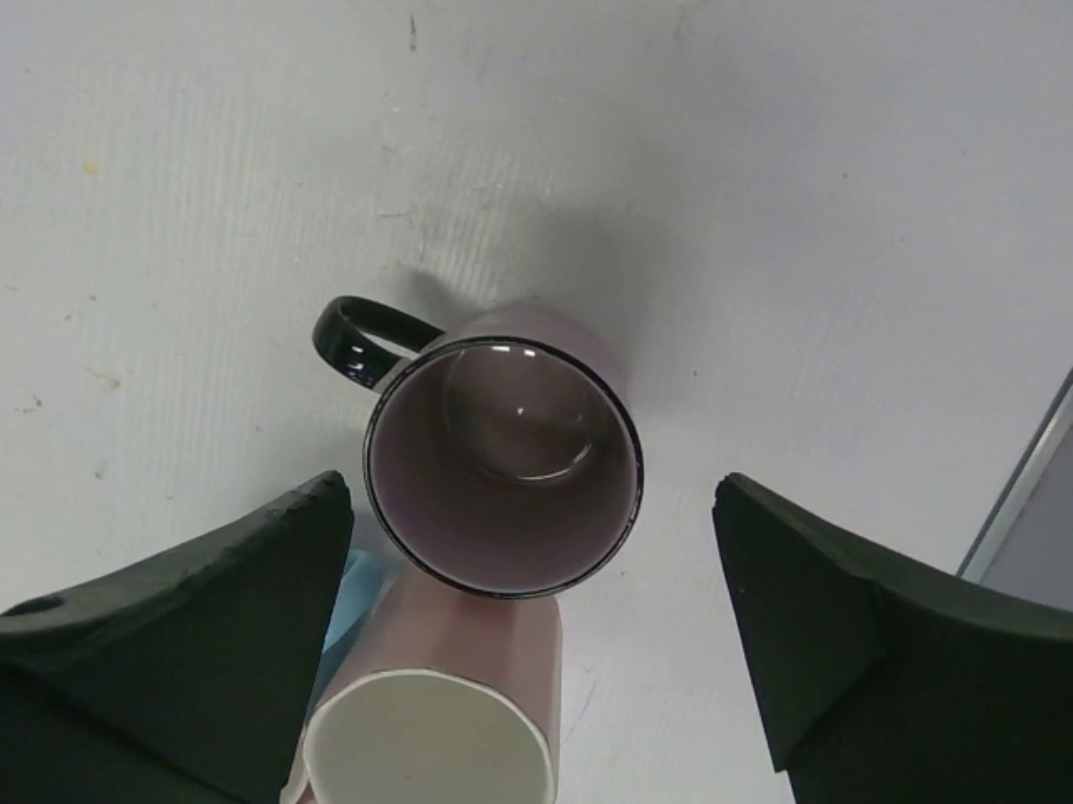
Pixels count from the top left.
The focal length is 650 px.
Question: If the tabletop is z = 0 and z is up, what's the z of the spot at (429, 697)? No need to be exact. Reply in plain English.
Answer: Its height is 107 mm.

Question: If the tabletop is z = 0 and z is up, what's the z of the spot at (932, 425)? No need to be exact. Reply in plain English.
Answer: Its height is 0 mm.

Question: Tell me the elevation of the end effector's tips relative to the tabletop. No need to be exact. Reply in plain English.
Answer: The tips are 137 mm up.

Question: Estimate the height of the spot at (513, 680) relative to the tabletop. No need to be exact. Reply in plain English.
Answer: Its height is 104 mm.

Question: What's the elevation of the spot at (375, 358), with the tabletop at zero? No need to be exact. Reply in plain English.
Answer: Its height is 76 mm.

